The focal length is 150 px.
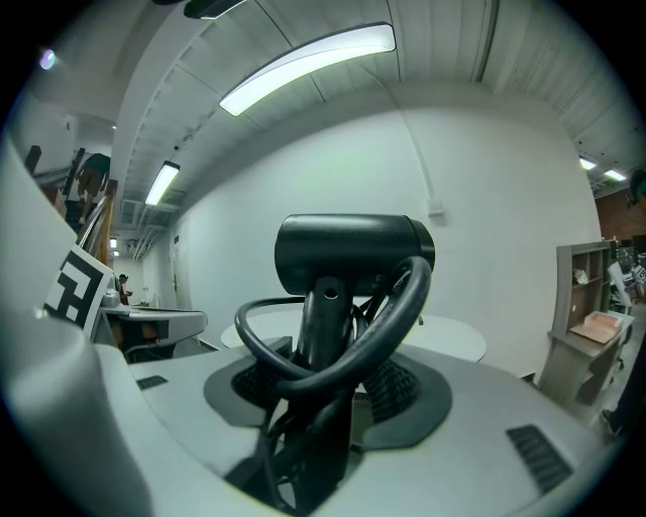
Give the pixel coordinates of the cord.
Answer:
(395, 309)

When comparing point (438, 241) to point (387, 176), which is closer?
point (438, 241)

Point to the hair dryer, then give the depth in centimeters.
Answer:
(351, 252), 10.2 centimeters

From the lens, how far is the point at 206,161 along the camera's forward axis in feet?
4.797

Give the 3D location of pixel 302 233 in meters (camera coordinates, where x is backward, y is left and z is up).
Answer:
(-0.106, 0.016, 0.018)

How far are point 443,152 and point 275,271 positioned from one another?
4.899 feet

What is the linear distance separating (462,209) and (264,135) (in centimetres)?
186.6

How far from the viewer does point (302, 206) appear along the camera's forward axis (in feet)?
3.613

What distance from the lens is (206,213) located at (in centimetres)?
163.6

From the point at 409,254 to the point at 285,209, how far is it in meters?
1.189

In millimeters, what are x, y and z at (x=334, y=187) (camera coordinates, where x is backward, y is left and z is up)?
(-1008, -71, 501)

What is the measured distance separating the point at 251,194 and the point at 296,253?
1.511 m

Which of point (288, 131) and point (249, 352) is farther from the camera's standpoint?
point (288, 131)

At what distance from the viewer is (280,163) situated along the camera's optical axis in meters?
1.197

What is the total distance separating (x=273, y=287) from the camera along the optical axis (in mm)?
1197

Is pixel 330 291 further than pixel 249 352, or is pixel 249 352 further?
pixel 330 291

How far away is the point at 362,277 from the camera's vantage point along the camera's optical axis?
104mm

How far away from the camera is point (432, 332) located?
533mm

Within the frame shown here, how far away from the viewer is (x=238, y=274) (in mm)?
1359
